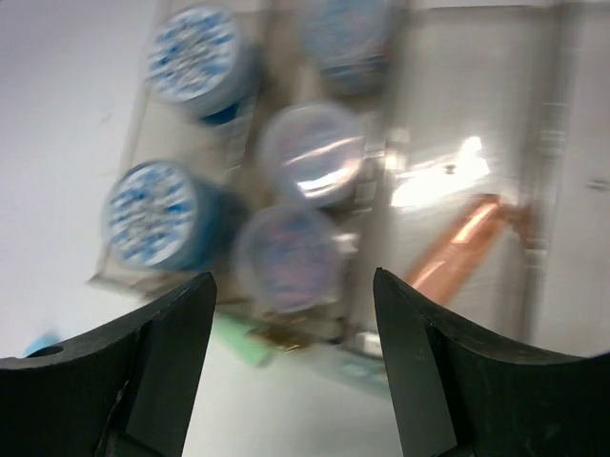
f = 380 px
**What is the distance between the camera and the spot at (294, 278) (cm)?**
19.3

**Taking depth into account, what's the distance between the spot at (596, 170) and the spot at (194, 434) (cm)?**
30.3

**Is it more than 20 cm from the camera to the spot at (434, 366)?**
No.

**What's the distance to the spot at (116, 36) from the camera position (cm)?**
33.2

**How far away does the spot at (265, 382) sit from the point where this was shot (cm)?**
25.0

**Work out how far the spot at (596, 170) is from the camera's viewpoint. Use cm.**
20.8

